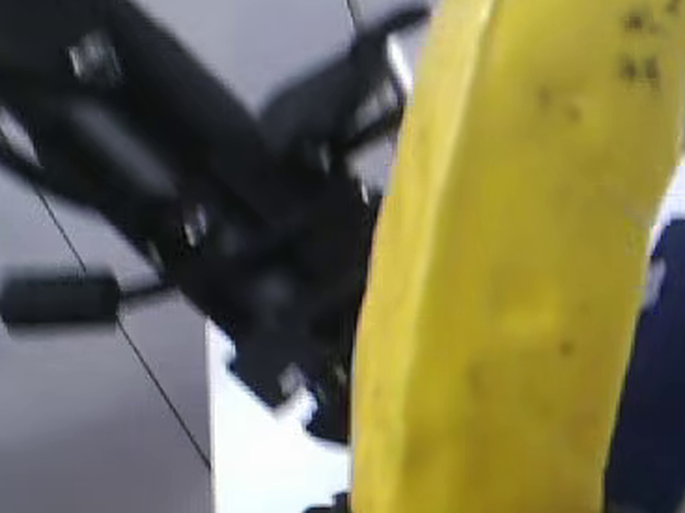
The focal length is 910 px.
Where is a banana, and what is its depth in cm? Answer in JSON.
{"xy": [545, 116], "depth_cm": 9.4}
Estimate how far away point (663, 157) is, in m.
0.100
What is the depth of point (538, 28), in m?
0.093
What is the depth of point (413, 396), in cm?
9.7
